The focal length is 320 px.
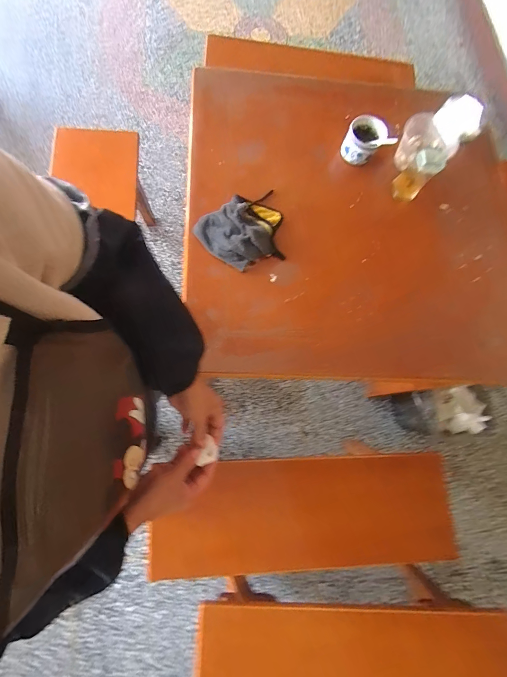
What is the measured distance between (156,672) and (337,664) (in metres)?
0.66

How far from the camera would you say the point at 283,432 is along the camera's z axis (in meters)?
1.37

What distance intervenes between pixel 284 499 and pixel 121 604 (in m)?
0.77

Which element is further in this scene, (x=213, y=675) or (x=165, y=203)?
(x=165, y=203)

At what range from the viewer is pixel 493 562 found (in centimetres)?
139.9

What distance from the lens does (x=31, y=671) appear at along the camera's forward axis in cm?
96.4

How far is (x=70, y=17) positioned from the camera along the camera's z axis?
1765 mm

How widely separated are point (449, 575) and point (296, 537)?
2.893 feet

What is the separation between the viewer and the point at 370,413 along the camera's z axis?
145.5cm

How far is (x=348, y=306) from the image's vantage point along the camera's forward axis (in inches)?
31.75

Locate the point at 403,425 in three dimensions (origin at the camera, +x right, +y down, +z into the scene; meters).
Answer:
(0.624, 0.378, 1.462)

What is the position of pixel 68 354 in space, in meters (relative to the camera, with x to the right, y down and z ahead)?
(-0.129, 0.011, 0.207)

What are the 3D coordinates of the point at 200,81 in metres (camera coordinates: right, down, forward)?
(-0.168, -0.762, 0.957)

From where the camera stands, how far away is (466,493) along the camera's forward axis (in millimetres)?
1466

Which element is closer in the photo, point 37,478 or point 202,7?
point 37,478

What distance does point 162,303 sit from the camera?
0.36 meters

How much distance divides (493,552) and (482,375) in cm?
108.8

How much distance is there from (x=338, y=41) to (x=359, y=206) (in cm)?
194.7

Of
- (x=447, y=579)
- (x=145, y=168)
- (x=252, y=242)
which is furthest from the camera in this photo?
(x=145, y=168)

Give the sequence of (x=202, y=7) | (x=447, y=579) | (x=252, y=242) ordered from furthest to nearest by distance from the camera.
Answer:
(x=202, y=7) > (x=447, y=579) > (x=252, y=242)

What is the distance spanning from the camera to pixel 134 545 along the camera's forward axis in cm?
113.0

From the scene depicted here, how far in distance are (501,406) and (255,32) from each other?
8.169 feet

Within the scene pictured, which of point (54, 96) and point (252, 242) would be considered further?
point (54, 96)
